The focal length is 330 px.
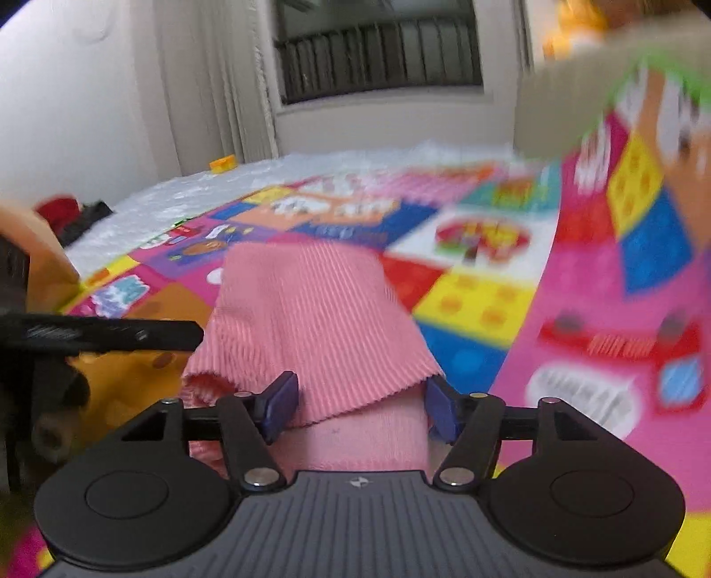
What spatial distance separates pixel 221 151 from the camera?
226.5cm

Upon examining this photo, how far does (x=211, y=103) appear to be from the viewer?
205.5 cm

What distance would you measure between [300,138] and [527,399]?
2.393 meters

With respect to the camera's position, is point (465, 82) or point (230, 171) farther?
point (465, 82)

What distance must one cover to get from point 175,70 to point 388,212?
7.646 feet

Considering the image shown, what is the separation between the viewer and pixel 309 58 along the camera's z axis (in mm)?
1903

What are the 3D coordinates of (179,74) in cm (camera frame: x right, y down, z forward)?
(-131.7, -166.2, 169.1)

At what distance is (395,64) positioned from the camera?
1.798 metres

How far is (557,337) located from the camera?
24.1 centimetres

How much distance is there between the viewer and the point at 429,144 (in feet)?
3.752

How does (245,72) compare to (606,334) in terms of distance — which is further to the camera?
(245,72)

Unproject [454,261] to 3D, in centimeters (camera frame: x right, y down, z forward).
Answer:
(10.5, -4.9, 36.5)

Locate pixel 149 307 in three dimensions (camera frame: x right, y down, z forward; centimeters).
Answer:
(-26.3, 0.3, 34.9)

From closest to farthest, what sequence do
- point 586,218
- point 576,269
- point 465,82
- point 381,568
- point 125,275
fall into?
point 381,568 < point 576,269 < point 586,218 < point 125,275 < point 465,82

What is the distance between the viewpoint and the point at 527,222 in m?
0.434

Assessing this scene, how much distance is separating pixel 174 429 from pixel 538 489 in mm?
82

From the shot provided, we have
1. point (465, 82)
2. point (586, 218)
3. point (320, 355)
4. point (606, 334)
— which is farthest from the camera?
point (465, 82)

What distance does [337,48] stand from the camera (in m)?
1.815

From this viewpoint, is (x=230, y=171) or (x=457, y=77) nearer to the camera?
(x=230, y=171)

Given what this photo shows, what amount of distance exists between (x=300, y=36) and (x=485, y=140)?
4.978 ft

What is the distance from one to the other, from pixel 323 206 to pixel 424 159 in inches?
17.85

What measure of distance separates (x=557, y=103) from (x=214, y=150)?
2.424 metres

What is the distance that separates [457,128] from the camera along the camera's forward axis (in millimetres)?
1816
